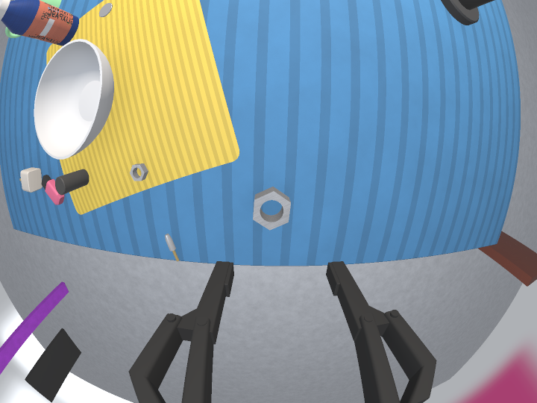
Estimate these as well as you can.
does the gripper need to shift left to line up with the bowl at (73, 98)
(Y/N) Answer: Y.
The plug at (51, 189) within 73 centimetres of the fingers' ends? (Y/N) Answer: Y.
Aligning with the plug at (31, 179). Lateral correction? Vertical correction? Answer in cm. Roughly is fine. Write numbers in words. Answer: Forty centimetres left / five centimetres up.
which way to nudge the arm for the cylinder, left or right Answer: Left.
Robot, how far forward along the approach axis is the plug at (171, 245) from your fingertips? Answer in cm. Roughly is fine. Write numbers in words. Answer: Eleven centimetres.
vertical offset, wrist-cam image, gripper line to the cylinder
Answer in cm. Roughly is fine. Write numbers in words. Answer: Five centimetres up.
